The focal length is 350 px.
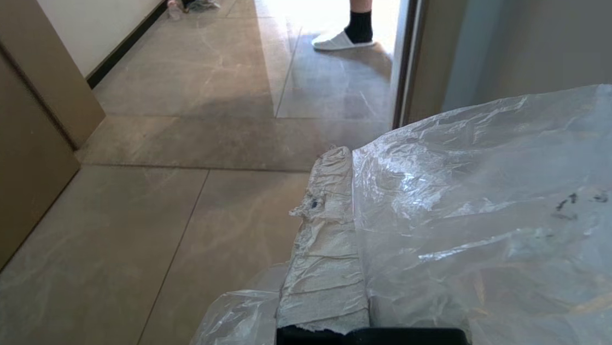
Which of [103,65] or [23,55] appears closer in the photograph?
[23,55]

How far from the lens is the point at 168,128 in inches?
48.05

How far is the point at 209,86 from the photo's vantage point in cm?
139.1

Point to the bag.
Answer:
[495,217]

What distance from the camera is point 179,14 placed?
6.117 ft

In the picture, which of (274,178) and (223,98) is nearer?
(274,178)

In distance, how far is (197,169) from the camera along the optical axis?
42.22 inches

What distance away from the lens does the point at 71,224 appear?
0.958m

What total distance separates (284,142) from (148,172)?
1.368ft

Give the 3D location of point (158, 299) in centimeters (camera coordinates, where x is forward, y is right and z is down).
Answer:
(79.0, -32.8, 28.1)

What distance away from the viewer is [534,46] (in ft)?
1.747

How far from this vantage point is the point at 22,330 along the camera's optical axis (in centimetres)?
76.4

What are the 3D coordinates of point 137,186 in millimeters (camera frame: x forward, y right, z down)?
(1040, -488, 41)

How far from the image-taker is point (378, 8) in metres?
1.818

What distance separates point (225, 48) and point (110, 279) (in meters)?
1.116

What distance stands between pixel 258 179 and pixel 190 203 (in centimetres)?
19.6

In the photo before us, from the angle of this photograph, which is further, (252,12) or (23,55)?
(252,12)

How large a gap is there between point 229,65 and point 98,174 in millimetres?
684
